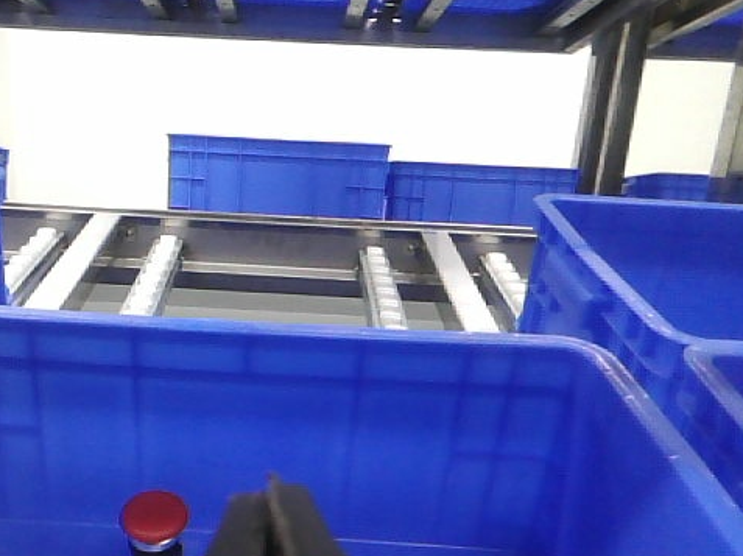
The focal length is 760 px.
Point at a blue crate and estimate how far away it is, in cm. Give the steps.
Pixel: (218, 175)
Endpoints: (170, 171), (384, 182)
Apparent size = sqrt((384 - 170)^2 + (182 - 171)^2) = 214 px
Actual size: about 35.8 cm
Distance = focal length * actual size / apparent size = 760 * 35.8 / 214 = 127.1 cm
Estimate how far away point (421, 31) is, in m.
1.60
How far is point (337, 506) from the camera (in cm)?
49.5
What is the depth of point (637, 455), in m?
0.37
